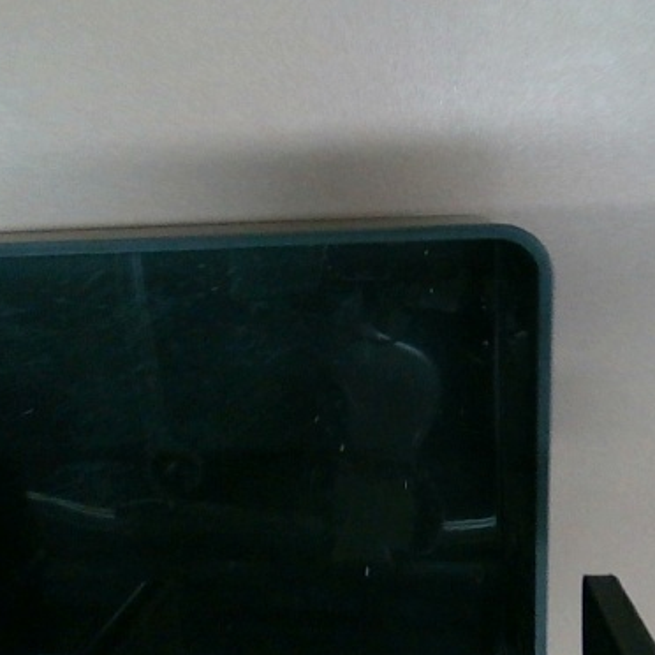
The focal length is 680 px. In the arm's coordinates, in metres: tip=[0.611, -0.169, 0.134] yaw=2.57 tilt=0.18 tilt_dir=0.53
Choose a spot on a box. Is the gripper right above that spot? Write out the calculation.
Box: at (275, 423)
Going straight down, the gripper lands at: (426, 383)
Error right in the picture: about -0.070 m
Error up in the picture: about -0.020 m
Picture right, in the arm's axes = (cos(yaw), sin(yaw)) = (cos(2.57), sin(2.57)) = (-0.841, 0.541)
Picture up, in the arm's axes = (-sin(yaw), cos(yaw)) = (-0.541, -0.841)
Move = error right * picture right + error up * picture up = -0.070 * (-0.841, 0.541) + (-0.020) * (-0.541, -0.841) = (0.070, -0.021) m
Goal = tip + move = (0.611, -0.169) + (0.070, -0.021) = (0.681, -0.190) m
Length of the move = sqrt(0.070^2 + (-0.021)^2) = 0.073 m
Lined up (within 0.02 m)? 0.073 >= 0.02, so no
